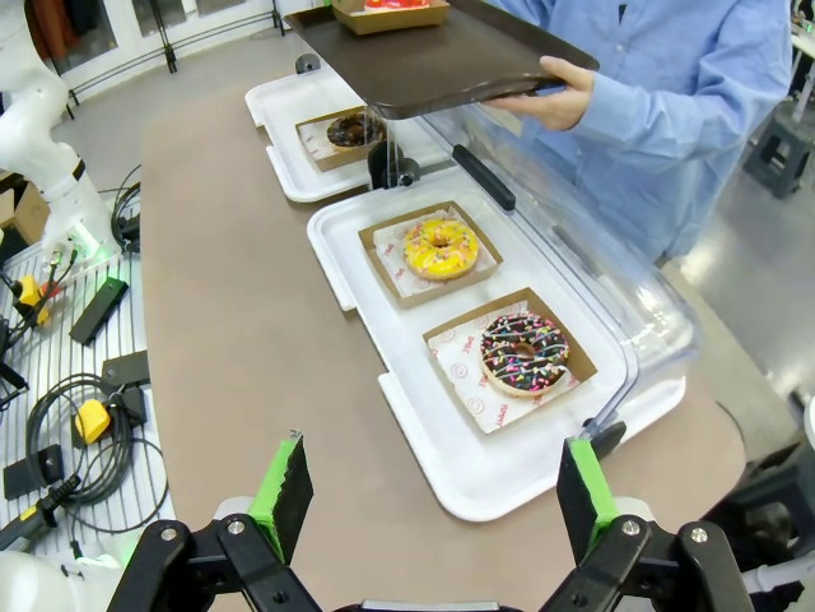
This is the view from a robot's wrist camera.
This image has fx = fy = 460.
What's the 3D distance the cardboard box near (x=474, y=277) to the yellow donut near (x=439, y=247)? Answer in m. 0.057 metres
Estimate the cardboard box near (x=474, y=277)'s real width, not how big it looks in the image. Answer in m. 0.143 metres
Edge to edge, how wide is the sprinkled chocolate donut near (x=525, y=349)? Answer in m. 0.089 metres
